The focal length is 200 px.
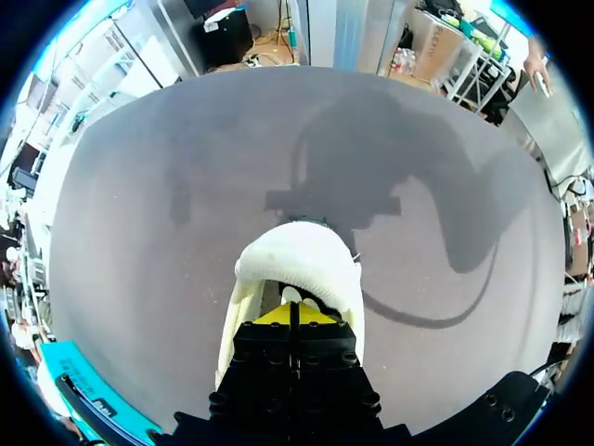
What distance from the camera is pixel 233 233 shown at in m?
0.189

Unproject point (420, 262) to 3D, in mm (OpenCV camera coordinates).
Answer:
(127, 35, 167)

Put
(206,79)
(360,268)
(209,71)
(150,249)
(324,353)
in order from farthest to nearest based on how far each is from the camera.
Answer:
(209,71) > (206,79) > (150,249) > (360,268) > (324,353)

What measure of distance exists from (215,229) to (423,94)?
0.368 metres

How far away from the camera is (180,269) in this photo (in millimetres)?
185

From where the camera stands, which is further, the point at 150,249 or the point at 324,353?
the point at 150,249

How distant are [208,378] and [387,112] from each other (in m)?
0.394

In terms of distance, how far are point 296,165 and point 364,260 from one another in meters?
0.117

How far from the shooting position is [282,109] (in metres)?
0.218

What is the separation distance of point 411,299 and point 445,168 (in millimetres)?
164

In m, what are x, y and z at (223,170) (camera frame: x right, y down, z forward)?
(-0.081, -0.064, 0.205)

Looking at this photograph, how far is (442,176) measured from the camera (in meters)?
0.184

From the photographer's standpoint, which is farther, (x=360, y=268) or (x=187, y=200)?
(x=187, y=200)

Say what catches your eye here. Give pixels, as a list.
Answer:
- heel collar [299, 265]

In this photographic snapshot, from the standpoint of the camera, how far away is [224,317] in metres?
0.172

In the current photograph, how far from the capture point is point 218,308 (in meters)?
0.174

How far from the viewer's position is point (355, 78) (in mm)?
226

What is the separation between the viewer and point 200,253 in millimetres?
187
